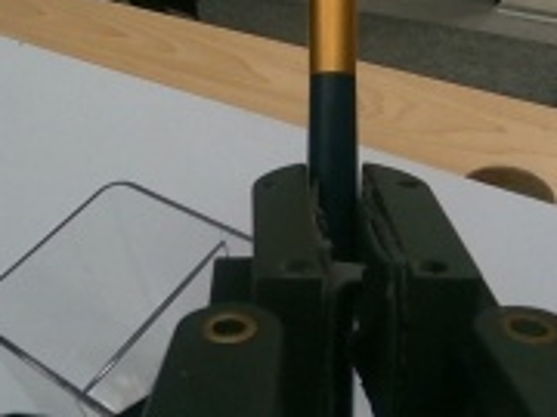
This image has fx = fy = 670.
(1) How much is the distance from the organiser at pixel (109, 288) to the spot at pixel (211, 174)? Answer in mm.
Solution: About 149 millimetres.
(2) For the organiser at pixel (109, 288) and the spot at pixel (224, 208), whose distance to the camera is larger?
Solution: The spot at pixel (224, 208).
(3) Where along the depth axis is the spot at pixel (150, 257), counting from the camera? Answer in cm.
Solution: About 22.0 centimetres.
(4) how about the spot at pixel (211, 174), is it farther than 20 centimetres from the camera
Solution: Yep.
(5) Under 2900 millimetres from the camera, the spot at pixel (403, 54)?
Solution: Yep.
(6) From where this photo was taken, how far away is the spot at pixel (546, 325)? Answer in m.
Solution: About 0.074 metres.
